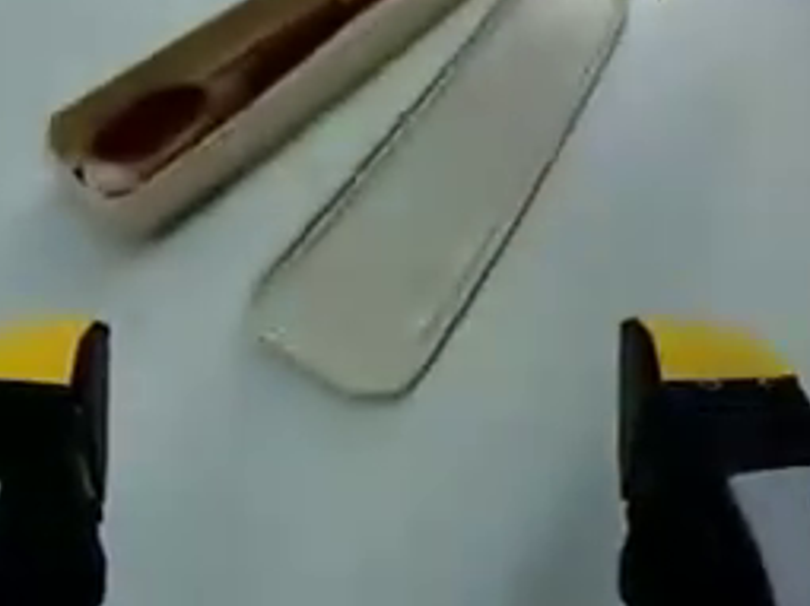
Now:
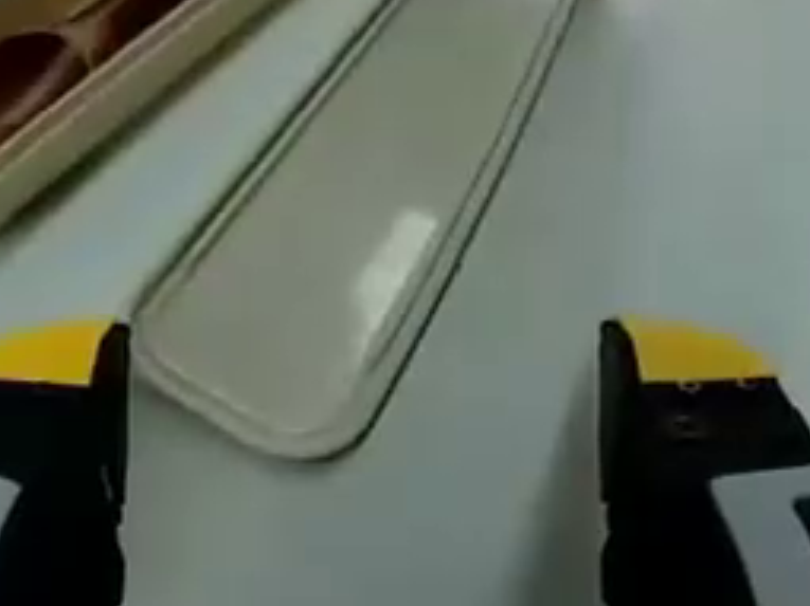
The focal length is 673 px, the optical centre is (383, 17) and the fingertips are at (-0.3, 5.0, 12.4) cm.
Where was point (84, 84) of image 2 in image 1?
[223, 127]
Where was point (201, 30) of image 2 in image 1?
[311, 89]
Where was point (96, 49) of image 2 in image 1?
[234, 100]
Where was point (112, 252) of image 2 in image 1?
[240, 252]
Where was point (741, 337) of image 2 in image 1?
[758, 337]
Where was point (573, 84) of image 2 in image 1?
[604, 121]
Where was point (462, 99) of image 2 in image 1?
[509, 140]
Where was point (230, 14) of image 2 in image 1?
[334, 78]
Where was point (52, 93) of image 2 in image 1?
[200, 133]
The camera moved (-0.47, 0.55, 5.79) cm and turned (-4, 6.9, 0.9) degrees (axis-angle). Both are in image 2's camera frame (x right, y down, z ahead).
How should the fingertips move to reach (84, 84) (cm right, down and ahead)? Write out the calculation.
Match in image 1: (223, 127)
Lens distortion: too large to triangulate
Depth by eye: about 15.1 cm
Right of the camera: about -7.2 cm
Down from the camera: about 1.6 cm
Offset = (right, down, depth) - fingertips = (-7.2, 1.6, 15.1) - (-0.3, 5.0, 12.4) = (-6.9, -3.4, 2.7) cm
Between the fingers? no
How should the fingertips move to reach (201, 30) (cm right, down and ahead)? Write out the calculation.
Match in image 1: (311, 89)
Lens distortion: too large to triangulate
Depth by eye: about 18.5 cm
Right of the camera = (x - centre x) * depth / focal length = (201 - 383) * 18.5 / 673 = -5.0 cm
Down from the camera = (y - centre y) * depth / focal length = (30 - 17) * 18.5 / 673 = 0.4 cm
Offset = (right, down, depth) - fingertips = (-5.0, 0.4, 18.5) - (-0.3, 5.0, 12.4) = (-4.7, -4.6, 6.1) cm
Between the fingers? no
